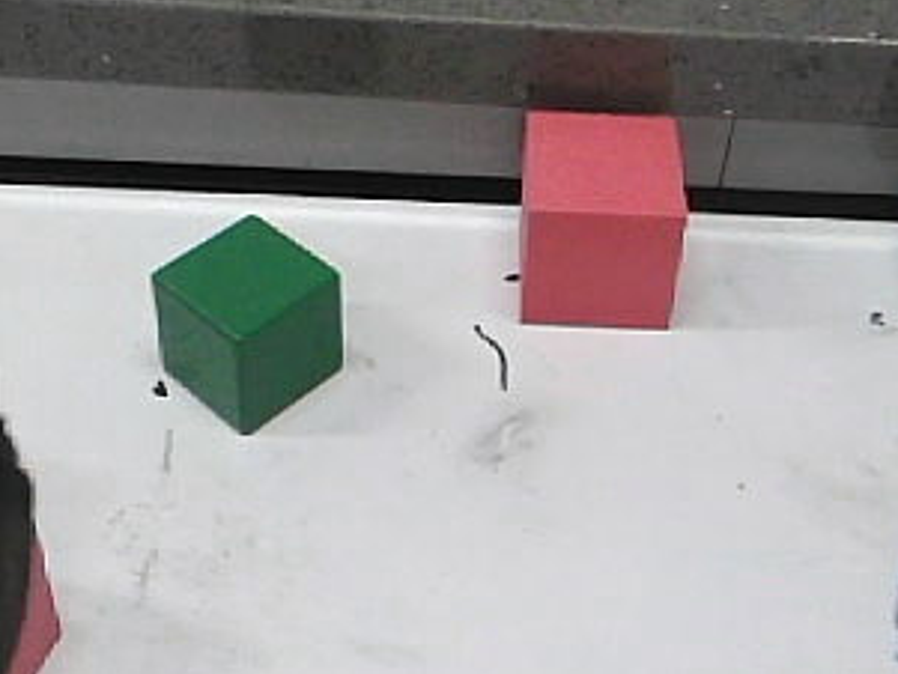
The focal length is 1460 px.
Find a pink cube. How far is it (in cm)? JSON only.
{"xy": [601, 237], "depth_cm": 54.0}
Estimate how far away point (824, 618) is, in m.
0.474
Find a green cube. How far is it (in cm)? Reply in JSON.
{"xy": [249, 302], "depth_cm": 50.7}
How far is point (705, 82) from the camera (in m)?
0.583
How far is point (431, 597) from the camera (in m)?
0.473
